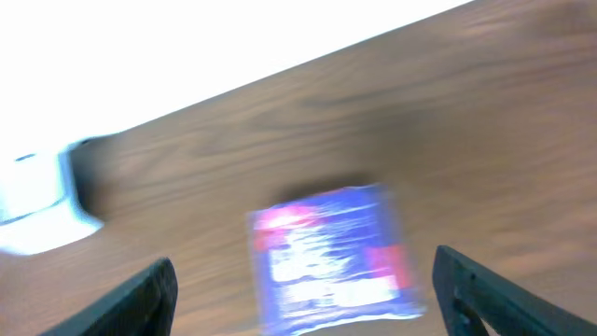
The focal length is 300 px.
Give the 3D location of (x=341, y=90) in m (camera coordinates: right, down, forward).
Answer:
(0.064, -0.106, 0.420)

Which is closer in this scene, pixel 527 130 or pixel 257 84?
pixel 527 130

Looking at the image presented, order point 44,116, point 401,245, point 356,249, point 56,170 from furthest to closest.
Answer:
point 44,116 → point 56,170 → point 401,245 → point 356,249

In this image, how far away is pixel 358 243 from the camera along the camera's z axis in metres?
0.279

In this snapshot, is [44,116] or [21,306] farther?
[44,116]

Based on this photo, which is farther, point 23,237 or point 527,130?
point 23,237

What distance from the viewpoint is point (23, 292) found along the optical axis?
42.9cm

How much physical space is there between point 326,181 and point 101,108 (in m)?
0.367

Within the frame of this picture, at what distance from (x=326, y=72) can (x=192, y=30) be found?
7.45 inches

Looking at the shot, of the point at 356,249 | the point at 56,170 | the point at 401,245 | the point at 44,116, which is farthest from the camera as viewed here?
the point at 44,116

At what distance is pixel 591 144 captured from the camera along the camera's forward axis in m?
0.312

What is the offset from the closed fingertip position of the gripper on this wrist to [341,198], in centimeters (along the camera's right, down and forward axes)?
(4.6, -0.4, 20.5)

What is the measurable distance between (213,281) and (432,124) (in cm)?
32.5

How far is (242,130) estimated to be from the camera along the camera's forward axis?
439 mm

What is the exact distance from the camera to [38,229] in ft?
1.305

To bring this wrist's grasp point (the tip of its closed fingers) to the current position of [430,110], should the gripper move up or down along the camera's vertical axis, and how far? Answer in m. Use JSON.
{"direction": "up", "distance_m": 0.105}

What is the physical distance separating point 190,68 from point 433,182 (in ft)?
1.166

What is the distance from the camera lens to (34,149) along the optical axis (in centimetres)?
41.7

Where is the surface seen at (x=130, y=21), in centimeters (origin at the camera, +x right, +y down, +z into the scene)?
(-19.8, -17.3, 35.8)

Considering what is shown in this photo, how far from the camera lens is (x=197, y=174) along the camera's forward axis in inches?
16.94

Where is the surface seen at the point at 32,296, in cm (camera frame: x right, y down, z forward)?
(-37.1, 18.2, 42.3)

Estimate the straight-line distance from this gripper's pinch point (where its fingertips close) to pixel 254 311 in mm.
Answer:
276

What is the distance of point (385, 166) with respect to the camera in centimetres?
36.1

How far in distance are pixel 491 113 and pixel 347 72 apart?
0.188 meters

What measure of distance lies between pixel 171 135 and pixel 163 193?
9.6 cm

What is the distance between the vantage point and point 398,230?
329 millimetres

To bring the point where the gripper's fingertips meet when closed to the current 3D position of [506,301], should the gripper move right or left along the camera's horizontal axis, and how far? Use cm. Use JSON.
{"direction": "right", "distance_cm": 4.4}
